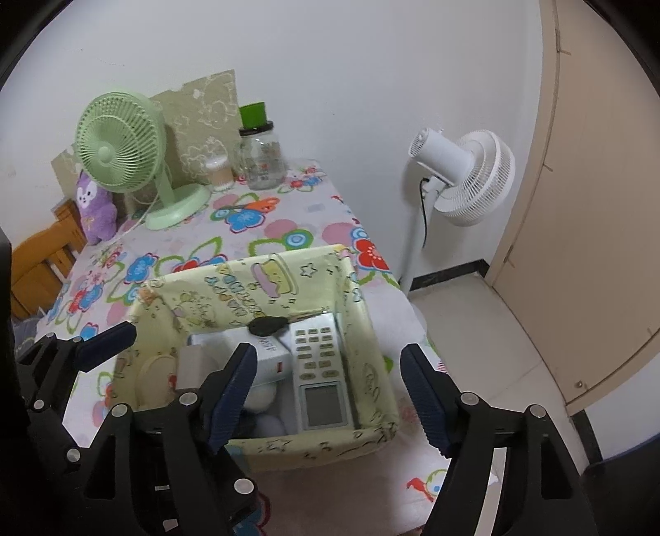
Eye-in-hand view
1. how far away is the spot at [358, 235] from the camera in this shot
14.7 in
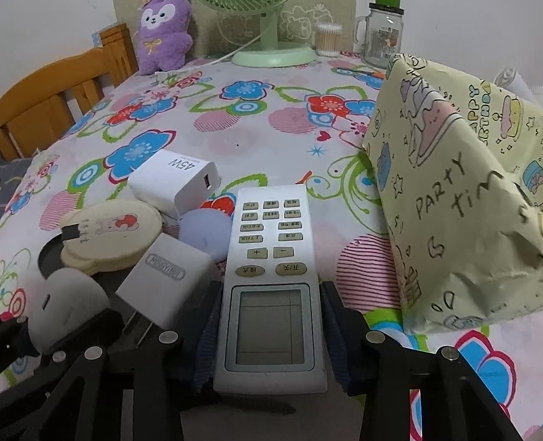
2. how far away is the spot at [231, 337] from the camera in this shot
3.8 in
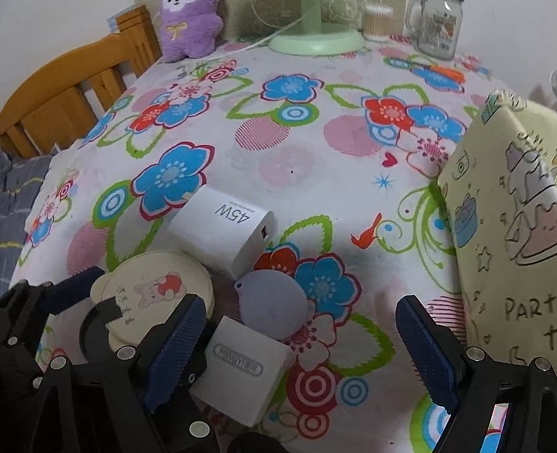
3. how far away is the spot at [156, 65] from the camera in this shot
17.8 in
